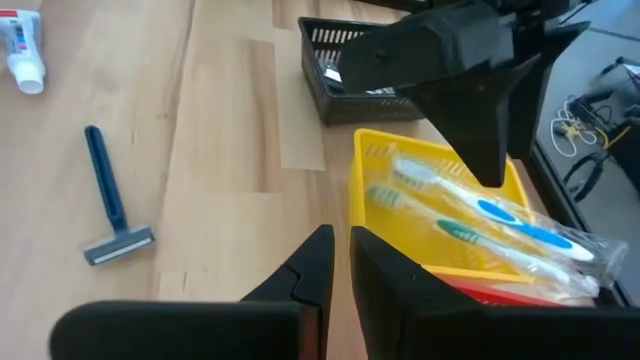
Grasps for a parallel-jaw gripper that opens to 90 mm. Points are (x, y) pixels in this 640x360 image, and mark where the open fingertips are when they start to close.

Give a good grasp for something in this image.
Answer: [[69, 207], [154, 201]]

